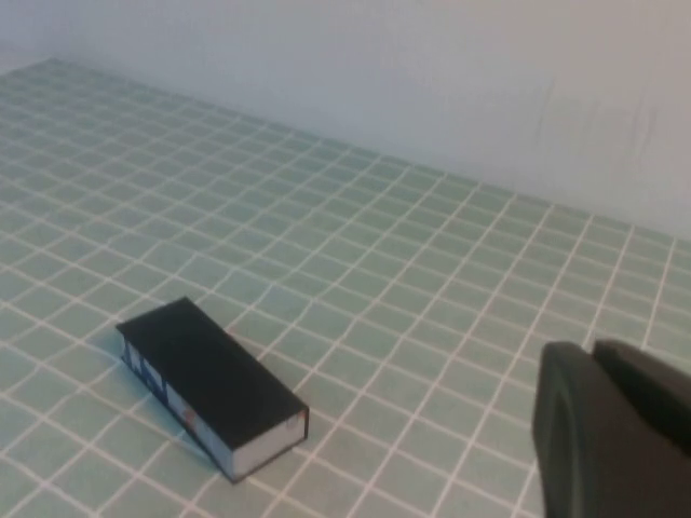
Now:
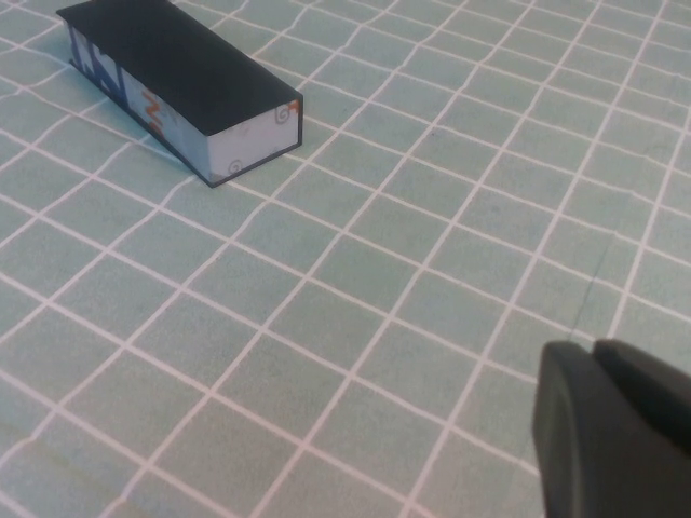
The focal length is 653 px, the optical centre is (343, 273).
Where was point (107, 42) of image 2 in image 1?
[154, 357]
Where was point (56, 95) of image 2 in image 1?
[110, 392]
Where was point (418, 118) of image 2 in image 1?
[402, 409]
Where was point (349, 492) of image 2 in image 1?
out of view
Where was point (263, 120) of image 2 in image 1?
[278, 429]
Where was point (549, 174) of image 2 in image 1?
[509, 468]
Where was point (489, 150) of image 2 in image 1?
[461, 442]
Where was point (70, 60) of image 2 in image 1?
[122, 357]
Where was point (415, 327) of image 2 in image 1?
out of view
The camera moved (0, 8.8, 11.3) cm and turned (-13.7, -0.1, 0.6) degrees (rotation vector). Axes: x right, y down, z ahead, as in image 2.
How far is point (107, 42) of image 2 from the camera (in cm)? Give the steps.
Same point in image 1: (154, 357)
Lens distortion: small
Corrected for the turn = (154, 357) rotated by (13.7, 0.1, -0.6) degrees = (156, 202)
Parallax in y = 202 - 42 = 160 px
Pixels from centre = 202 - 273 = -71 px
Depth = (focal length · move down - pixels from centre · move ahead) / parallax = (653 · 8.8 - (-71) · 11.3) / 160 = (5746.4 - (-802.3)) / 160 = 6548.7 / 160 = 40.9 cm
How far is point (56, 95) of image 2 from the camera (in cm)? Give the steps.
Same point in image 1: (110, 392)
Lens distortion: small
Corrected for the turn = (110, 392) rotated by (13.7, 0.1, -0.6) degrees = (115, 237)
Parallax in y = 237 - 95 = 142 px
Pixels from centre = 237 - 273 = -36 px
Depth = (focal length · move down - pixels from centre · move ahead) / parallax = (653 · 8.8 - (-36) · 11.3) / 142 = (5746.4 - (-406.8)) / 142 = 6153.2 / 142 = 43.3 cm
